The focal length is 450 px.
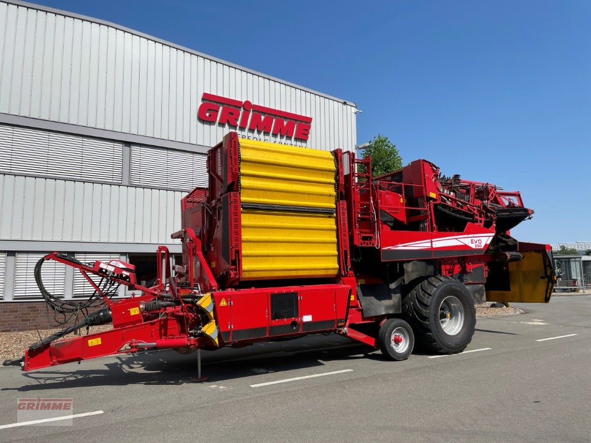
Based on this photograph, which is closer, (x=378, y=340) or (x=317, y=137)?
(x=378, y=340)

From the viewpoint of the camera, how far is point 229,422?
490 cm

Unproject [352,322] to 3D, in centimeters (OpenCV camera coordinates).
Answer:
(101, 179, 804)

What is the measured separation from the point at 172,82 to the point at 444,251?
10.4 m

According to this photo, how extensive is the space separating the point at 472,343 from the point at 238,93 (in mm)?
11258

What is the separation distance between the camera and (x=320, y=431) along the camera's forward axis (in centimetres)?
459

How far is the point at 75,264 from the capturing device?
23.0ft

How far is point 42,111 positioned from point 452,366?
12130 mm

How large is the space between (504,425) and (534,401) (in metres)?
1.17

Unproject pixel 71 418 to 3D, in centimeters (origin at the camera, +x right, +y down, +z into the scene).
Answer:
(-253, 223, 510)

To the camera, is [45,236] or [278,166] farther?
[45,236]

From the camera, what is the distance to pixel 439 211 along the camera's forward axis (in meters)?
9.33

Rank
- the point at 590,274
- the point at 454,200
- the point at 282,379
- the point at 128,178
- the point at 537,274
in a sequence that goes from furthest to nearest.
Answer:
1. the point at 590,274
2. the point at 128,178
3. the point at 537,274
4. the point at 454,200
5. the point at 282,379

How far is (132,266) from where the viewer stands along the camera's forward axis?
25.1 ft

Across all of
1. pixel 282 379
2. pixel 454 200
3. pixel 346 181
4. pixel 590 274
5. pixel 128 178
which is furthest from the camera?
pixel 590 274

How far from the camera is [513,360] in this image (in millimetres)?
8188

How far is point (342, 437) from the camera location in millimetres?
4434

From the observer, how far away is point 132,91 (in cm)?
1392

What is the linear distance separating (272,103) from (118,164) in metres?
6.24

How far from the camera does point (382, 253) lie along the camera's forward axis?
26.7ft

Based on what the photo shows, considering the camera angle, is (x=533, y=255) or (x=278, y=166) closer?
(x=278, y=166)

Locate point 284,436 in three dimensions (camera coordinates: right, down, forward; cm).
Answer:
(-11, 213, 446)

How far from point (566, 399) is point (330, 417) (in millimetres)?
3084
